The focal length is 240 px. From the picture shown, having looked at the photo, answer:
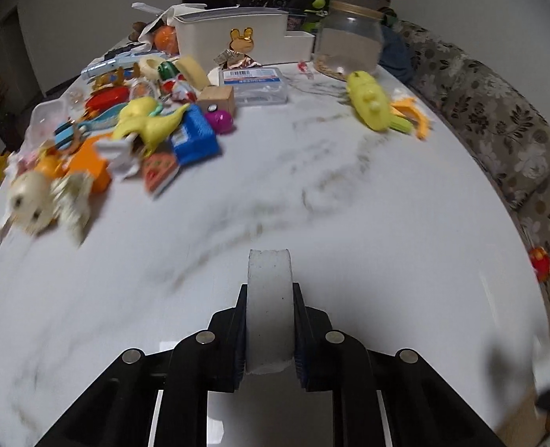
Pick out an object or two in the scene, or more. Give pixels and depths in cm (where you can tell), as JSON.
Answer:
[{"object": "floral sofa", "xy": [506, 128]}, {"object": "narrow white foam strip", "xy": [270, 294], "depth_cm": 9.6}, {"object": "white storage box", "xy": [230, 34], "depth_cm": 29.1}, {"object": "white marble table", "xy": [388, 235], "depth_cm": 19.1}, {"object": "yellow toy", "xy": [372, 101], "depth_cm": 24.3}, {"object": "glass jar", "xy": [348, 45]}]

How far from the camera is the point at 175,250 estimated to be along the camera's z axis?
0.563 feet

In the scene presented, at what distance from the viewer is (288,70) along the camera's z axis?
1.182 feet

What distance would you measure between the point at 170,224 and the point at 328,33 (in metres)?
0.40

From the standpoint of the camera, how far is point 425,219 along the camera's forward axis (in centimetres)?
20.4

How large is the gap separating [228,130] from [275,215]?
0.12 meters

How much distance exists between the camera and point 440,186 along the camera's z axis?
23.4cm

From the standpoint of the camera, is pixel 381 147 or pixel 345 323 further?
pixel 381 147

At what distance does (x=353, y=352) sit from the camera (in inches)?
2.66

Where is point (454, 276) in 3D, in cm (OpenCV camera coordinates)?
(16.4, 4.6, 17.3)

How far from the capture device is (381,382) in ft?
0.21

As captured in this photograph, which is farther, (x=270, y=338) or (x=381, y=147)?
(x=381, y=147)

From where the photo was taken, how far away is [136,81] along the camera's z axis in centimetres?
28.1

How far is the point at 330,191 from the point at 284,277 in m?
0.13

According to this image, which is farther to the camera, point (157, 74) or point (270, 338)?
point (157, 74)

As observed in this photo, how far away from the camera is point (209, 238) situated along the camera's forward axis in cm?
17.9

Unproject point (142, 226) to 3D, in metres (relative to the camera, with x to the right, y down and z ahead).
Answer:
(-0.110, 0.001, 0.181)

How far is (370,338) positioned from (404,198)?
5.56 inches
